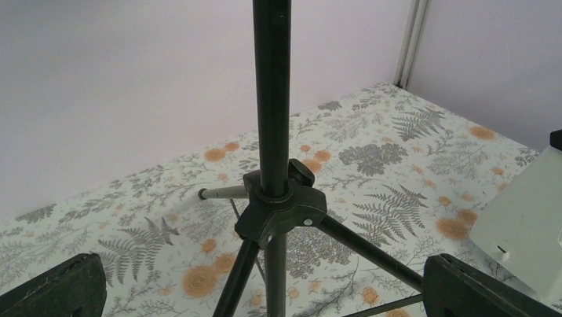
[INFO] the small white pyramid-shaped metronome approach depth from the gripper tips: 23.8 cm
[INFO] finger-to-tripod leg at (246, 258) gap: 13.0 cm
[INFO] the small white pyramid-shaped metronome side relative to gripper (left/right): right
